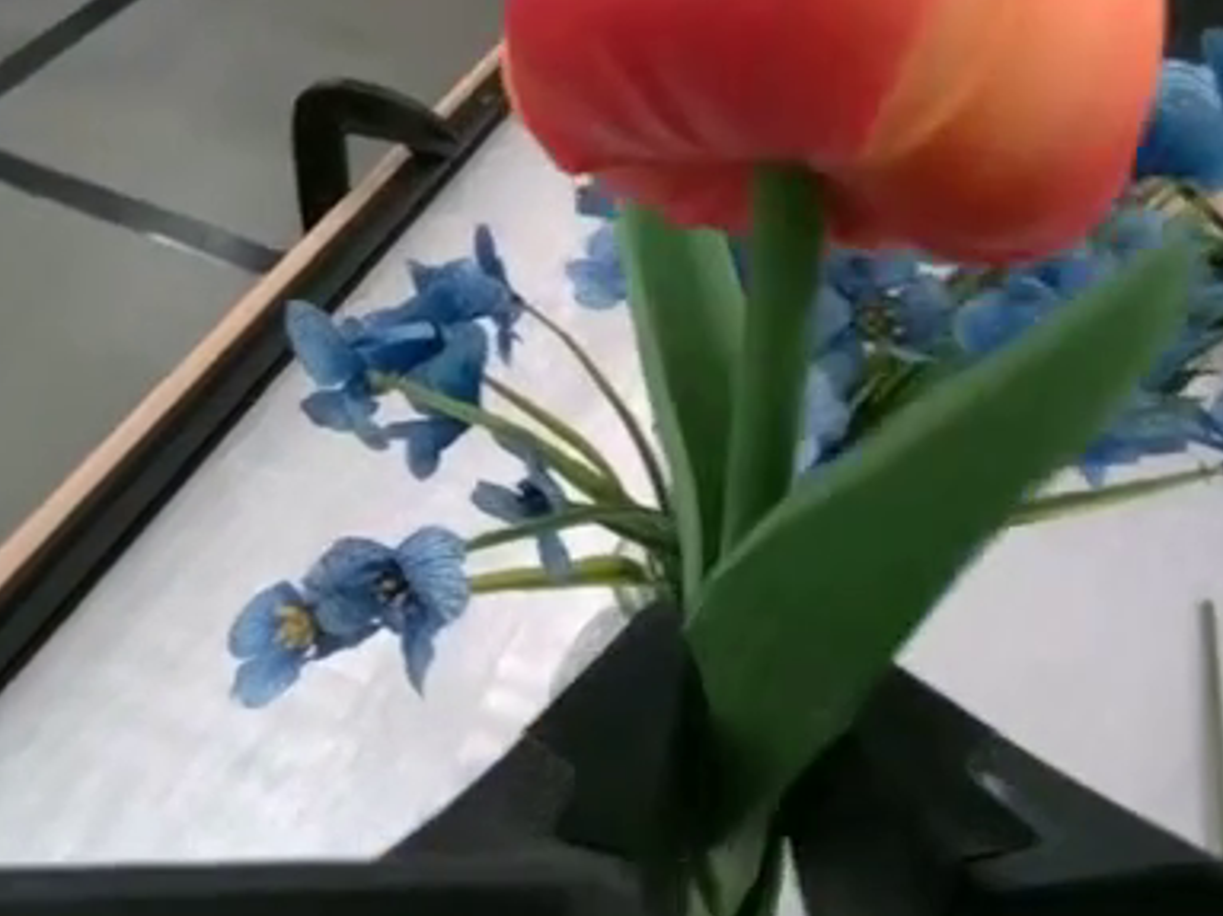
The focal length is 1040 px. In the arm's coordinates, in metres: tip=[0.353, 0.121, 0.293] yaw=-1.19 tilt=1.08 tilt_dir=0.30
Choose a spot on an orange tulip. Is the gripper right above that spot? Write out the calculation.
Orange tulip: at (835, 52)
Going straight down, the gripper lands at: (732, 655)
Error right in the image: about -0.006 m, ignoring height (the point only appears right of the landing spot because of the viewpoint)
Error up in the image: about 0.008 m
Image right, in the arm's axes = (cos(yaw), sin(yaw)) = (cos(-1.19), sin(-1.19)) = (0.372, -0.928)
Image up, in the arm's axes = (-sin(yaw), cos(yaw)) = (0.928, 0.372)
Move = error right * image right + error up * image up = -0.006 * (0.372, -0.928) + 0.008 * (0.928, 0.372) = (0.005, 0.009) m
Target = tip + move = (0.353, 0.121) + (0.005, 0.009) = (0.358, 0.130) m
Length of the move = sqrt(0.005^2 + 0.009^2) = 0.010 m
Lined up (within 0.02 m)? 0.010 < 0.02, so yes
